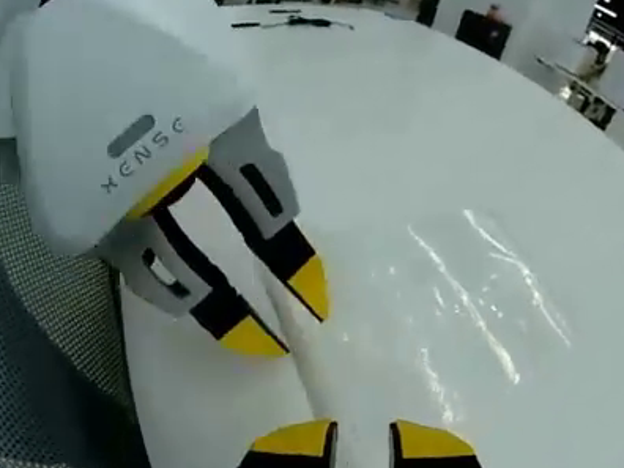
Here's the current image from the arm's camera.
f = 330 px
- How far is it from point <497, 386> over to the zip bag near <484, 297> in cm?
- Close to 7.8 centimeters.
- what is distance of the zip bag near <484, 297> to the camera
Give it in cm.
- Maybe 23.8 centimeters.
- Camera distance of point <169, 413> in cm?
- I'd say 16.2 centimeters.
